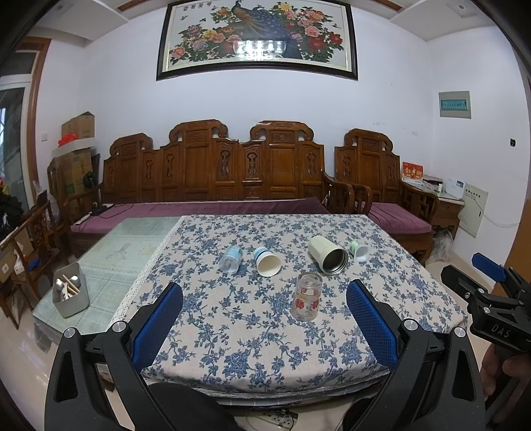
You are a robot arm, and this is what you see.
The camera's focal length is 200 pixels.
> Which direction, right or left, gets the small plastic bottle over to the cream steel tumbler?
right
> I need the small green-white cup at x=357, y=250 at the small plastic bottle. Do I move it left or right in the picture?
left
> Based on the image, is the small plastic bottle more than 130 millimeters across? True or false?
false
